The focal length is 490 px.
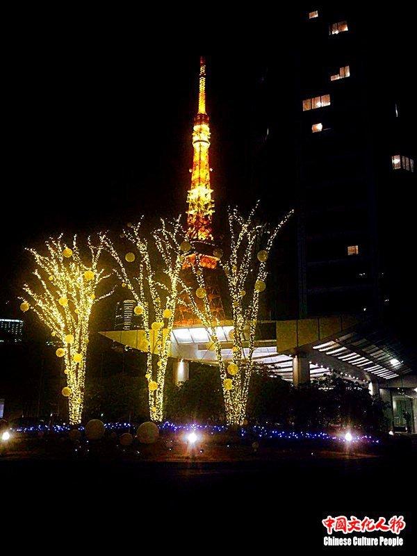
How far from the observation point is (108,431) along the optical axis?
16.8m

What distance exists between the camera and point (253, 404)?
20.8 m

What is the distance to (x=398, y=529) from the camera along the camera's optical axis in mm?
5039

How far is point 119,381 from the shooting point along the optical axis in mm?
26250

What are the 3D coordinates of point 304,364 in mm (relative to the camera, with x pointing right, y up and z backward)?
(5609, -5042, -28344)

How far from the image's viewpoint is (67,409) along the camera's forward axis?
106ft

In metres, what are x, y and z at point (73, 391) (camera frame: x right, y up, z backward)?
(-5.67, -4.77, -20.41)

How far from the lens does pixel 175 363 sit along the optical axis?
34.4 m

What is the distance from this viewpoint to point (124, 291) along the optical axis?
111ft

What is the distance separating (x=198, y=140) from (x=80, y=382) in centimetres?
3457

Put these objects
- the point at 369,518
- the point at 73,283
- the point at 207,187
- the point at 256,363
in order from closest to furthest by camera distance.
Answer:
the point at 369,518 < the point at 73,283 < the point at 256,363 < the point at 207,187

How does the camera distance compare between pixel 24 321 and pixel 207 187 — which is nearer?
pixel 24 321

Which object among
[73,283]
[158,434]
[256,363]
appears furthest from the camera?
[256,363]

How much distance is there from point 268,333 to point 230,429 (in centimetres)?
1196

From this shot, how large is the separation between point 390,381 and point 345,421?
26.7 meters

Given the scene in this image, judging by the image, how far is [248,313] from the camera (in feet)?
82.7

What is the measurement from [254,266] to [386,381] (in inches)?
717

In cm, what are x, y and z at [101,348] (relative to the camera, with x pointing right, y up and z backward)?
(-755, -499, -3441)

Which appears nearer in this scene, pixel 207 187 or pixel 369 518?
pixel 369 518

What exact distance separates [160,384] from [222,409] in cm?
328

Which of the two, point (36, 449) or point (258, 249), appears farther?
point (258, 249)

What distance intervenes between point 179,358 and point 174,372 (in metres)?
1.31

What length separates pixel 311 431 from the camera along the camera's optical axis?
18.9 meters
